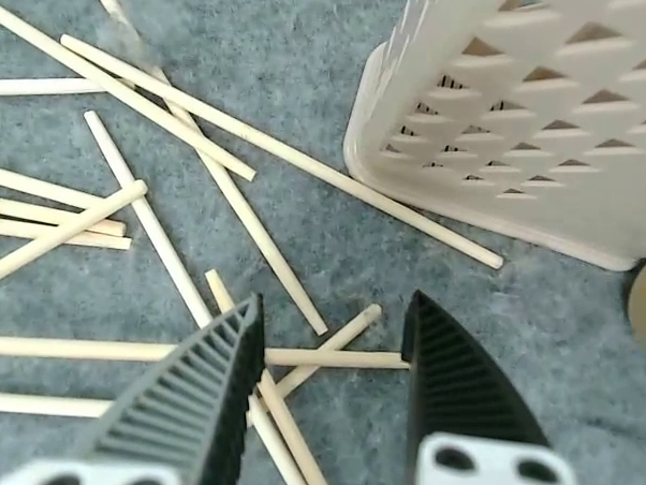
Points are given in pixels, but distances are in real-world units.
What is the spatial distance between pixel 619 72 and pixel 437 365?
0.079 metres

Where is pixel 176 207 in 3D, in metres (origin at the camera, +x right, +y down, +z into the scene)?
(-0.061, -0.015, 0.202)

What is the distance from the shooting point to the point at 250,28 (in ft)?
0.744

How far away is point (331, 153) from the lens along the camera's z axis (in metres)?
0.216

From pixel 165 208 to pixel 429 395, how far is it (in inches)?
5.63

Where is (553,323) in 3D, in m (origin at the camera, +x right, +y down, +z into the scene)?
(0.099, 0.035, 0.210)

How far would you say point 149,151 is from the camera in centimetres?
20.6

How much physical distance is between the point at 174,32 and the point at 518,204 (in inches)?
6.62

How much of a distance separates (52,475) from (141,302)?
12.5 centimetres

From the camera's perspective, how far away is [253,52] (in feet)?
0.734

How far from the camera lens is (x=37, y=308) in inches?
7.34

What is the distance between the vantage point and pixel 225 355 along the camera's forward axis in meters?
0.109

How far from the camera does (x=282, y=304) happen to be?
0.198 m

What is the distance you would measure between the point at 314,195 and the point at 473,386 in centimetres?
12.8

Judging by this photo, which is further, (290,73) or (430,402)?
(290,73)

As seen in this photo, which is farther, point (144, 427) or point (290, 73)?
point (290, 73)

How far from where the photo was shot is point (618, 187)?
0.157 metres

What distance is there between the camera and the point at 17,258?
177 millimetres

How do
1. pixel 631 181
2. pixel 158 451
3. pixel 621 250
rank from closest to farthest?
pixel 158 451
pixel 631 181
pixel 621 250

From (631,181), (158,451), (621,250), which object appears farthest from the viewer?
(621,250)

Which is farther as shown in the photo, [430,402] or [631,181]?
[631,181]

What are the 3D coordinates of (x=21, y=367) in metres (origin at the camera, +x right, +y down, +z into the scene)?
(-0.112, 0.047, 0.181)

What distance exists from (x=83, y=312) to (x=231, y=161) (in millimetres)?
82
